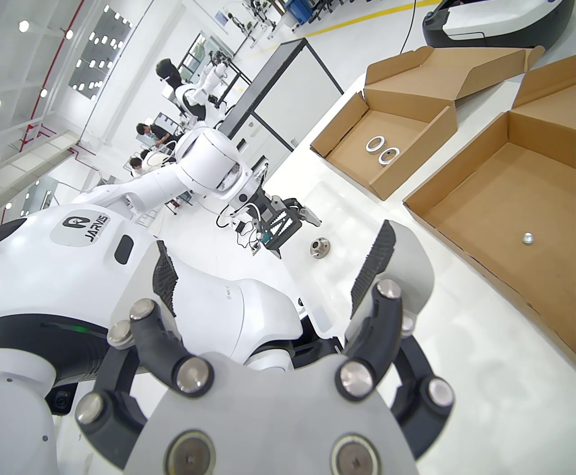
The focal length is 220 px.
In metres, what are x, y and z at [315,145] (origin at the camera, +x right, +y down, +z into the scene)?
(0.122, -0.273, 0.683)

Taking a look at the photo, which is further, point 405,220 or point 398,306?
point 405,220

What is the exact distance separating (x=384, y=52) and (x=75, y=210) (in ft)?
8.880

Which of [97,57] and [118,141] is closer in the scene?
[97,57]

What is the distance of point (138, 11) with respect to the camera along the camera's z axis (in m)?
4.079

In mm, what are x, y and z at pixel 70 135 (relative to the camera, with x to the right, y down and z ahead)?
(-5084, -2373, 5106)

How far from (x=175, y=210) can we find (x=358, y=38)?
4643 millimetres

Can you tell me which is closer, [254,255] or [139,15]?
[254,255]

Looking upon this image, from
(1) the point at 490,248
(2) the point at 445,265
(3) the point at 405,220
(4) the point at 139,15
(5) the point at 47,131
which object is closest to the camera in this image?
(1) the point at 490,248

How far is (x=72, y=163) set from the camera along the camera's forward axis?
5.180m

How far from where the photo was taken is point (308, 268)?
561mm

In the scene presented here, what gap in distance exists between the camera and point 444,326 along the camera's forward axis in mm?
312

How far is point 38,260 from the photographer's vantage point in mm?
263

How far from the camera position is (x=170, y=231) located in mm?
4603

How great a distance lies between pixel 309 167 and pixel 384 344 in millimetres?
752

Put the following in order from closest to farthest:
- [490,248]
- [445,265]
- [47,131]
[490,248] < [445,265] < [47,131]

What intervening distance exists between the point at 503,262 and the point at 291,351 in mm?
466

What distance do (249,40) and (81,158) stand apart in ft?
16.224

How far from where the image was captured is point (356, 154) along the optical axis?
2.008 feet

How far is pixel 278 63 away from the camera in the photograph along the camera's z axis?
0.918 metres

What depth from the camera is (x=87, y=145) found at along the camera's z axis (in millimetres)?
5211

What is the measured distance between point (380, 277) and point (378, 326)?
21 millimetres

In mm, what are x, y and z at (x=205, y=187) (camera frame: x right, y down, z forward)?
(-126, -77, 382)
